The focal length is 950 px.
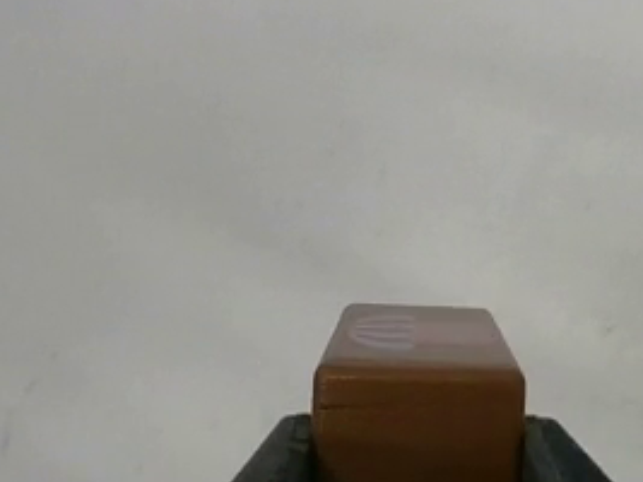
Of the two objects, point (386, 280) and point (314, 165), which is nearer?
point (386, 280)

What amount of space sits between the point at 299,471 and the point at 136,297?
1.368 feet

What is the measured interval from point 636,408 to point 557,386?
0.04 m

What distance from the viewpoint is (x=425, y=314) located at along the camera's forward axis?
17.9cm

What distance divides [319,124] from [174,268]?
0.11m

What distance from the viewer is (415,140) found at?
18.39 inches

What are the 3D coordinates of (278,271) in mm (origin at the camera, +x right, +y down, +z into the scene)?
(-21, 16, 483)

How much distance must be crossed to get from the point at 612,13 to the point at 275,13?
0.19 m

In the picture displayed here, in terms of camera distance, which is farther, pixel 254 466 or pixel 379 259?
pixel 379 259

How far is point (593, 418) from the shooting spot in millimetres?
375

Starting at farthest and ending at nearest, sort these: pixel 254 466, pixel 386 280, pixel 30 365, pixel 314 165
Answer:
pixel 30 365
pixel 314 165
pixel 386 280
pixel 254 466

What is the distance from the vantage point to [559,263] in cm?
40.6

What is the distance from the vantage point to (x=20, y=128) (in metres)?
0.62

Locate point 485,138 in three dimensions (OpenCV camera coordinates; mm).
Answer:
(78, -48, 447)

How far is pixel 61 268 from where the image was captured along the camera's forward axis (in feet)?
1.84

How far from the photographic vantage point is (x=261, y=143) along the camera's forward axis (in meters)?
0.52

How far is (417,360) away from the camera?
0.14 m

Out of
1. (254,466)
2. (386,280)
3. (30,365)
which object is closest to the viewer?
(254,466)

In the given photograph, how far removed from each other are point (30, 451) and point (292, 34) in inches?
10.54

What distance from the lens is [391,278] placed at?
0.45 metres

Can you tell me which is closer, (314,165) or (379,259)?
(379,259)

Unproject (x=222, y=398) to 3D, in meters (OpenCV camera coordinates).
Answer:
(-0.048, 0.078, 0.473)

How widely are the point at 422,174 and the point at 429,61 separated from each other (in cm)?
6.2
